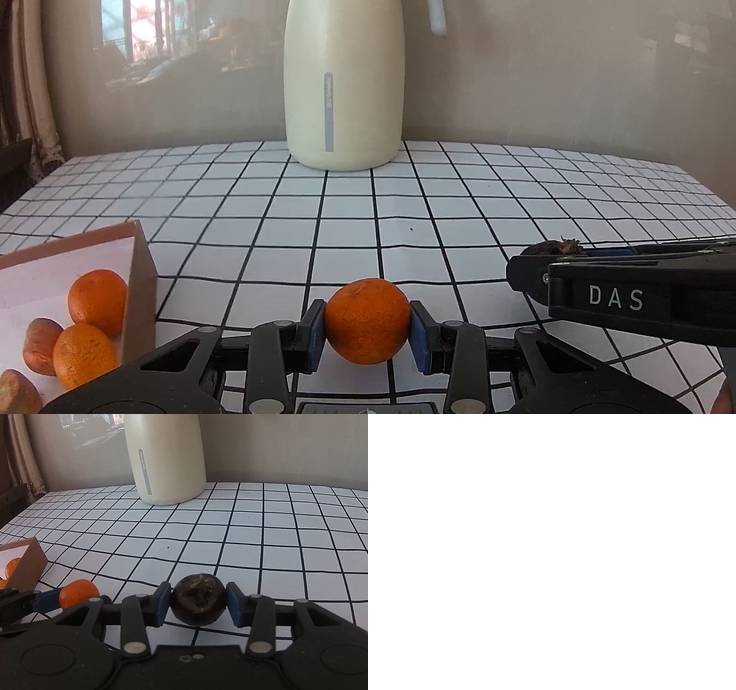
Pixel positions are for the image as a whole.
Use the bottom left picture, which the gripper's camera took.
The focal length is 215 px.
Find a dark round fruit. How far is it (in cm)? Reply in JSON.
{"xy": [198, 603], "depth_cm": 12.3}
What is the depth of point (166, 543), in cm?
28.2
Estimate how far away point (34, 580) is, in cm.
23.0
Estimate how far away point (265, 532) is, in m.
0.273
